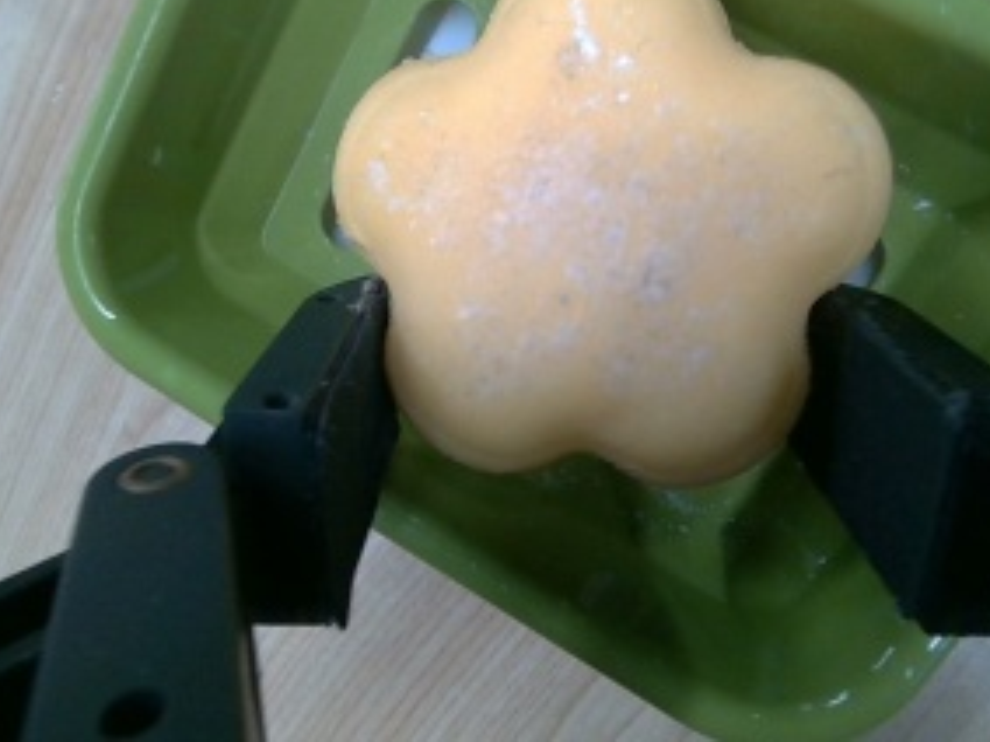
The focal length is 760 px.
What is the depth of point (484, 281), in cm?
7.3
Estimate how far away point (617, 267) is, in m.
0.07
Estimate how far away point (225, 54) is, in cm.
10.5
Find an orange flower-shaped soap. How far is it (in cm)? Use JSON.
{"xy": [613, 176], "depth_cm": 7.0}
